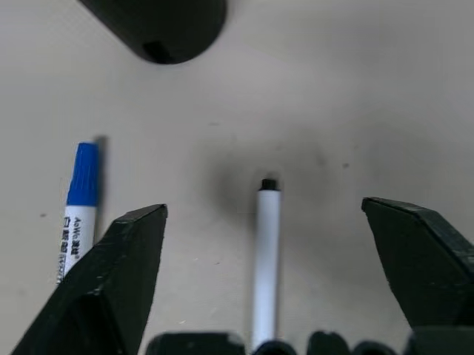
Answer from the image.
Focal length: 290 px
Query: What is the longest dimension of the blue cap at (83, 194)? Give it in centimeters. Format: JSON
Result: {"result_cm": 3.1}
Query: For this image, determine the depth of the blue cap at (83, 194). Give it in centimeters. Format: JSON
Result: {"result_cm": 14.2}
